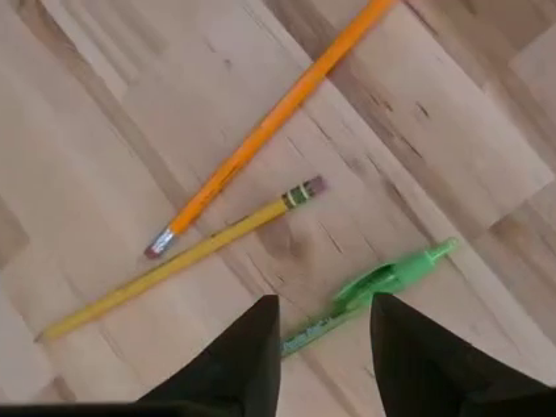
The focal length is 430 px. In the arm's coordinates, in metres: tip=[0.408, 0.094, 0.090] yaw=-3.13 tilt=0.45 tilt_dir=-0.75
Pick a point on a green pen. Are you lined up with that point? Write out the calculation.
Green pen: at (404, 271)
Where the gripper would land: (371, 267)
Offset right in the image ≈ 0.014 m
Offset up in the image ≈ -0.001 m
Image right, in the arm's axes = (cos(yaw), sin(yaw)) = (cos(-3.13), sin(-3.13)) = (-1.000, -0.012)
Image up, in the arm's axes = (-sin(yaw), cos(yaw)) = (0.012, -1.000)
Move = offset right × image right + offset up × image up = 0.014 × (-1.000, -0.012) + (-0.001) × (0.012, -1.000) = (-0.014, 0.001) m
New position = tip + move = (0.408, 0.094) + (-0.014, 0.001) = (0.394, 0.095) m
Length of the move = √((-0.014)² + 0.001²) = 0.014 m
Lined up (within 0.02 m)? 0.014 < 0.02, so yes
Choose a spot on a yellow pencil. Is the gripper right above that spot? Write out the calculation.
Yellow pencil: at (302, 192)
Where the gripper would land: (371, 267)
Offset right in the image ≈ -0.032 m
Offset up in the image ≈ 0.033 m
Image right, in the arm's axes = (cos(yaw), sin(yaw)) = (cos(-3.13), sin(-3.13)) = (-1.000, -0.012)
Image up, in the arm's axes = (-sin(yaw), cos(yaw)) = (0.012, -1.000)
Move = offset right × image right + offset up × image up = -0.032 × (-1.000, -0.012) + 0.033 × (0.012, -1.000) = (0.032, -0.033) m
New position = tip + move = (0.408, 0.094) + (0.032, -0.033) = (0.440, 0.061) m
Length of the move = √(0.032² + (-0.033)²) = 0.046 m
Lined up (within 0.02 m)? 0.046 ≥ 0.02, so no
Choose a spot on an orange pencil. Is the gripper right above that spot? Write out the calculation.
Orange pencil: at (310, 83)
Where the gripper would land: (371, 267)
Offset right in the image ≈ -0.028 m
Offset up in the image ≈ 0.082 m
Image right, in the arm's axes = (cos(yaw), sin(yaw)) = (cos(-3.13), sin(-3.13)) = (-1.000, -0.012)
Image up, in the arm's axes = (-sin(yaw), cos(yaw)) = (0.012, -1.000)
Move = offset right × image right + offset up × image up = -0.028 × (-1.000, -0.012) + 0.082 × (0.012, -1.000) = (0.029, -0.082) m
New position = tip + move = (0.408, 0.094) + (0.029, -0.082) = (0.437, 0.012) m
Length of the move = √(0.029² + (-0.082)²) = 0.087 m
Lined up (within 0.02 m)? 0.087 ≥ 0.02, so no
